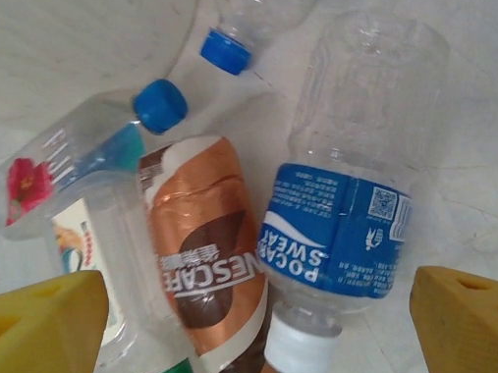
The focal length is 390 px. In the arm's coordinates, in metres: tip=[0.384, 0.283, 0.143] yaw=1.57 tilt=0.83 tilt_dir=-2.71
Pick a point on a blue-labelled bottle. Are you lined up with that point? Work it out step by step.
Blue-labelled bottle: pixel (345, 242)
Where the gripper would land, going straight down: (329, 275)
Offset right in the image ≈ 0.007 m
Offset up in the image ≈ 0.012 m
Image right, in the arm's axes = (cos(yaw), sin(yaw)) = (cos(1.57), sin(1.57)) = (0.001, 1.000)
Image up, in the arm's axes = (-sin(yaw), cos(yaw)) = (-1.000, 0.001)
Move = offset right * image right + offset up * image up = 0.007 * (0.001, 1.000) + 0.012 * (-1.000, 0.001) = (-0.012, 0.007) m
Target = tip + move = (0.384, 0.283) + (-0.012, 0.007) = (0.372, 0.290) m
Length of the move = sqrt((-0.012)^2 + 0.007^2) = 0.014 m
Lined up (within 0.02 m)? 0.014 < 0.02, so yes
